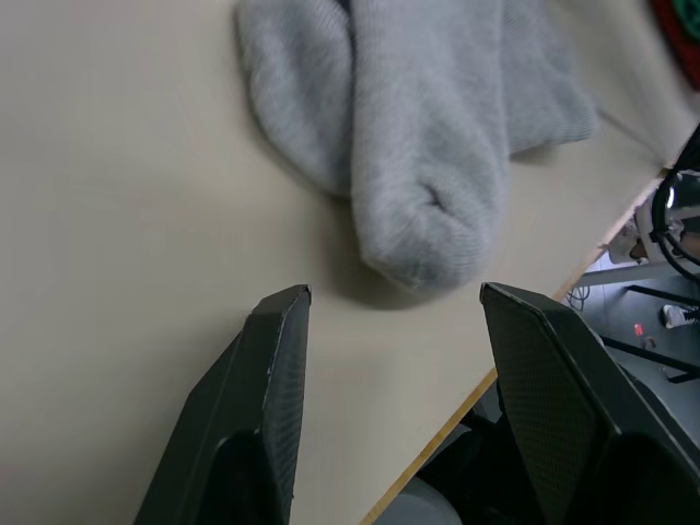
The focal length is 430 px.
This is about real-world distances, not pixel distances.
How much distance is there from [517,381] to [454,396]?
0.183 feet

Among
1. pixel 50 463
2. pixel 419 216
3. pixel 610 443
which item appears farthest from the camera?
pixel 419 216

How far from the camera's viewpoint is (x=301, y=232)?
0.112m

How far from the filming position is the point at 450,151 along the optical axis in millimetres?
122

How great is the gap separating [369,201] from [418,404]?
0.060m

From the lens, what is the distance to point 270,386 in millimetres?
63

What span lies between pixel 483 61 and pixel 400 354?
0.350 ft

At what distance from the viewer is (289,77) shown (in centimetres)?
10.9

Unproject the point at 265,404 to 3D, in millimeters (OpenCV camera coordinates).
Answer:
(-12, 20, 61)

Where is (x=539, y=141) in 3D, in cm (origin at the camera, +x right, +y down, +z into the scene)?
(7.6, -4.8, 17.2)

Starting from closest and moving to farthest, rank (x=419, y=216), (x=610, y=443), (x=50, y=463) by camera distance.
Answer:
(x=610, y=443), (x=50, y=463), (x=419, y=216)

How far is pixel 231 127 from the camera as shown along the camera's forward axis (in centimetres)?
10.7

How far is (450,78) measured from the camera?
0.135 m

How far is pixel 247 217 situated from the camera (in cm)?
10.6

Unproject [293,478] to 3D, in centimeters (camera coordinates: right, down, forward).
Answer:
(-1.0, 3.9, 7.7)

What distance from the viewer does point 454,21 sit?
0.148 metres

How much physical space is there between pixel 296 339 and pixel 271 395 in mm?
20

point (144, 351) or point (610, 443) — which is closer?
point (610, 443)

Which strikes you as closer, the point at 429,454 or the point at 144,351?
the point at 144,351

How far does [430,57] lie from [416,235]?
5.7 cm

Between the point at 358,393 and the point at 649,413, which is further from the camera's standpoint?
the point at 358,393

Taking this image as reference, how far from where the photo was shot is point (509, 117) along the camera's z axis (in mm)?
161

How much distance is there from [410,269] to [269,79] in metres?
0.059
